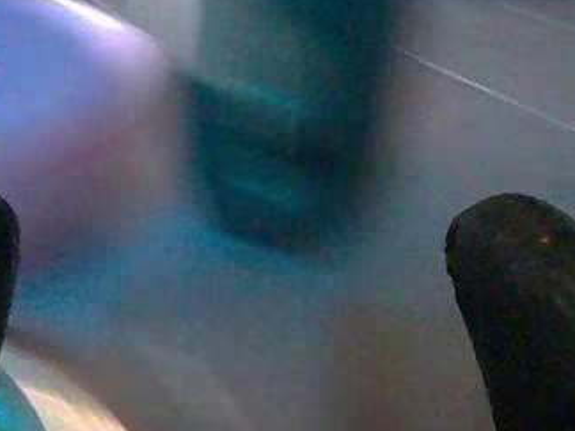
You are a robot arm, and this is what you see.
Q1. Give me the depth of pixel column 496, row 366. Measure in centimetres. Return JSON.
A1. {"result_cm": 9.3}

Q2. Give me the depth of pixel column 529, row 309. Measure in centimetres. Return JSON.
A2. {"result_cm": 8.4}

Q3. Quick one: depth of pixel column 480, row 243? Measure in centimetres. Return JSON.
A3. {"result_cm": 9.5}

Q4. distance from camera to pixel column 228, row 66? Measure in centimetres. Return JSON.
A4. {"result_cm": 21.0}

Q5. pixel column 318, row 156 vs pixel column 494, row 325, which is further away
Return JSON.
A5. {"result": "pixel column 318, row 156"}

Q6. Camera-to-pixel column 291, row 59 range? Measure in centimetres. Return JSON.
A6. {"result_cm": 20.3}

